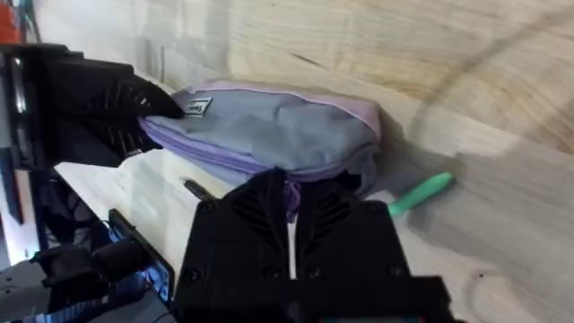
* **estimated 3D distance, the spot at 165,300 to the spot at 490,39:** 57.1 centimeters
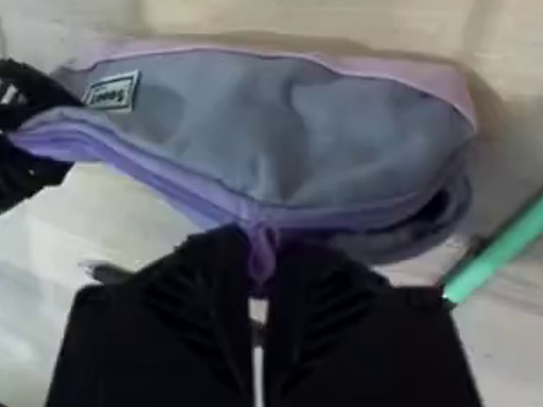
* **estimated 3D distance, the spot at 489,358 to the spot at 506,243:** 6.5 centimeters
